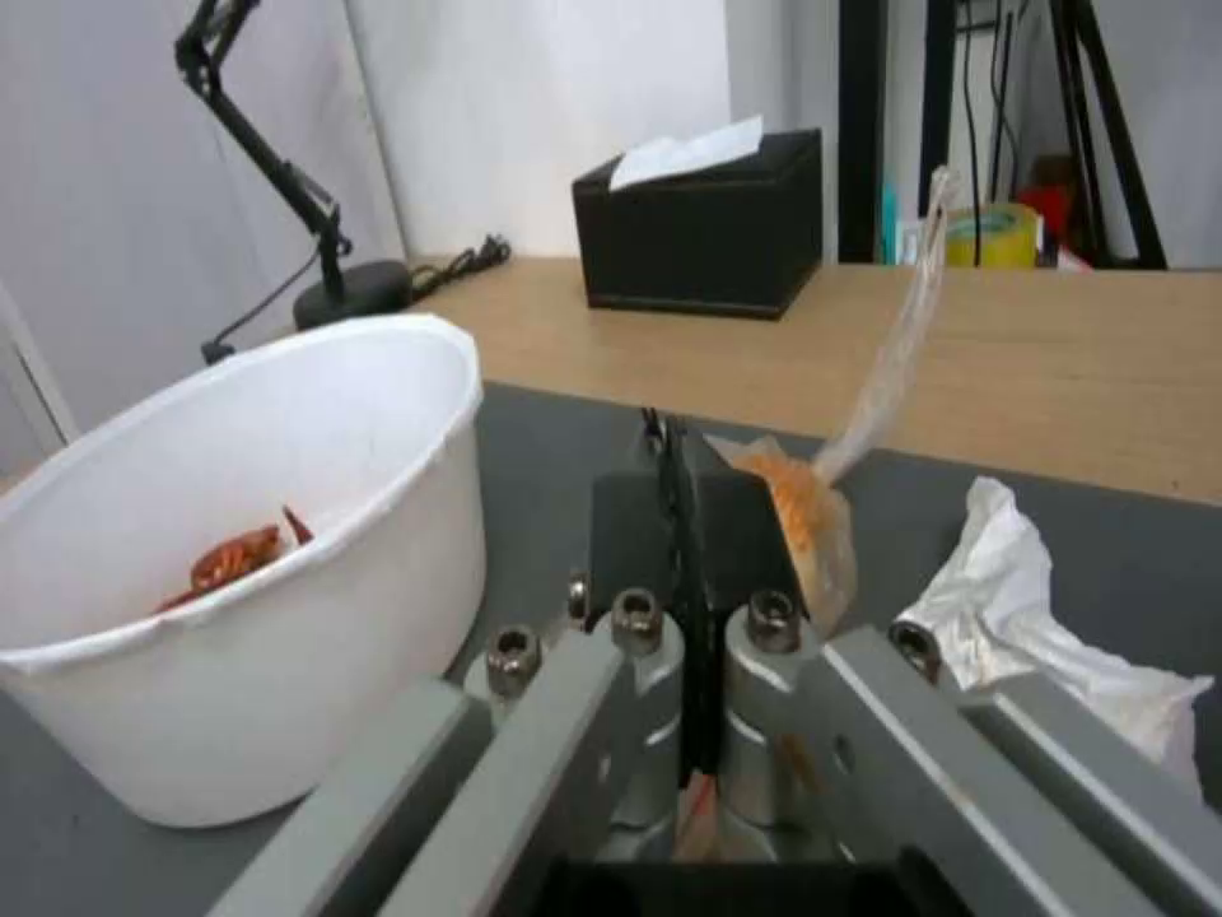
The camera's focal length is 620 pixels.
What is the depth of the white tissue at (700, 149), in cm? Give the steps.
True size ~ 12.9 cm
Opposite edges: (614, 170), (762, 134)
Apparent size = sqrt((762 - 614)**2 + (170 - 134)**2) = 152 px
Depth = focal length * true size / apparent size = 620 * 12.9 / 152 = 52.6 cm
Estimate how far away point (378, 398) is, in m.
0.38
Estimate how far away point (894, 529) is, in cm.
31.3
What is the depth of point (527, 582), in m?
0.34
